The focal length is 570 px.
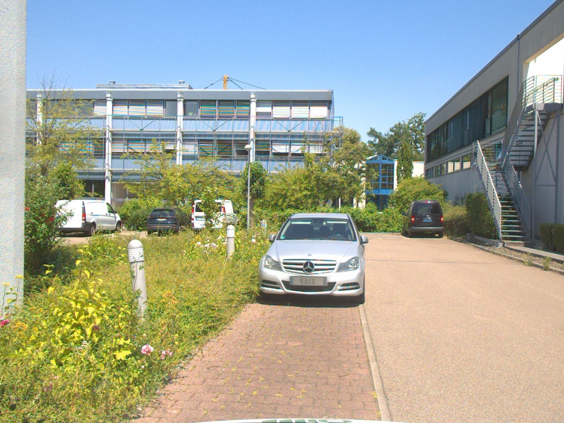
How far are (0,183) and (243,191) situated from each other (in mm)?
21763

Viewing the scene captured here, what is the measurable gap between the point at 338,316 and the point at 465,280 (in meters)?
5.47

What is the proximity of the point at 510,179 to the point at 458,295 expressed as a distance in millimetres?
15789

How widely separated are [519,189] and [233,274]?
57.4ft

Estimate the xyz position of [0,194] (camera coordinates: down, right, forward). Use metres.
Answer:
(-0.28, -4.89, 9.86)

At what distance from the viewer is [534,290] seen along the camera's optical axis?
36.9ft

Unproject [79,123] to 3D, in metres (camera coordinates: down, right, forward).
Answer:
(-5.99, -14.57, 40.74)

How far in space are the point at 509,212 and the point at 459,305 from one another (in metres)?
17.5

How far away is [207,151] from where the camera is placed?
153 feet

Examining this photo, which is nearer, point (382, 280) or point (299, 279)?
point (299, 279)

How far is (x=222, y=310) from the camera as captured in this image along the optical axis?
7.47m

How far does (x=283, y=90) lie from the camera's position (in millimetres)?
47215

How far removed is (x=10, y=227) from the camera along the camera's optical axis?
33.3 feet

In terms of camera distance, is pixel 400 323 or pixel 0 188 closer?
pixel 400 323

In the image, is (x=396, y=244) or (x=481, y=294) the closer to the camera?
(x=481, y=294)

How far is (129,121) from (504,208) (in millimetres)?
31381

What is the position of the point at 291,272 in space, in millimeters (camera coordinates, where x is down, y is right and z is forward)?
(929, 151, 9097)

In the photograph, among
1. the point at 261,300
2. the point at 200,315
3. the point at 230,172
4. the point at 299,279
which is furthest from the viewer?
the point at 230,172

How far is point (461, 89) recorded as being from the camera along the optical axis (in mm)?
40107

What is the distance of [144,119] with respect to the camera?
154 feet

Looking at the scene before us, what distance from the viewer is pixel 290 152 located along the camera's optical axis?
45.8m

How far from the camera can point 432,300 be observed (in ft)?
32.4

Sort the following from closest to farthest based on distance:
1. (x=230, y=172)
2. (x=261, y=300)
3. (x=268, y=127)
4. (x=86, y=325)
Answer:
(x=86, y=325)
(x=261, y=300)
(x=230, y=172)
(x=268, y=127)
